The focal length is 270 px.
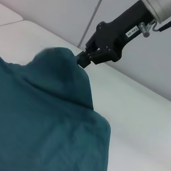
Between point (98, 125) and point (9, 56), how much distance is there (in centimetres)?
24.6

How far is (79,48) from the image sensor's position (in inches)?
32.01

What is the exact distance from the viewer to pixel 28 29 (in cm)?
76.3

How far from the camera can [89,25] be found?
0.781 metres

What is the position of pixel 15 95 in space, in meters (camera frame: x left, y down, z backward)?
(0.122, 0.017, -0.477)

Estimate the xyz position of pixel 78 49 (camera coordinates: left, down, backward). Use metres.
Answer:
(0.022, -0.105, -0.798)

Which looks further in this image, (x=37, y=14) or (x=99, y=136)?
(x=37, y=14)

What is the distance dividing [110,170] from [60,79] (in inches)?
7.92

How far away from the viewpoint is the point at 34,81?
52.8 cm

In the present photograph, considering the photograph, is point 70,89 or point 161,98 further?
point 161,98

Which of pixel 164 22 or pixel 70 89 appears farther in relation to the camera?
pixel 164 22

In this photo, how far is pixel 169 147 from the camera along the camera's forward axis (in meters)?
0.565

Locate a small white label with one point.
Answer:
(132, 31)

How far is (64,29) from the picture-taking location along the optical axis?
0.811 meters

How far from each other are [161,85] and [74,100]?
0.351 metres

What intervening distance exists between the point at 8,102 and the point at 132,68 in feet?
1.434

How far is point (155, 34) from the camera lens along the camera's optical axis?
2.404 feet

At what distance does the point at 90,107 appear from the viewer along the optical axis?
1.772 ft
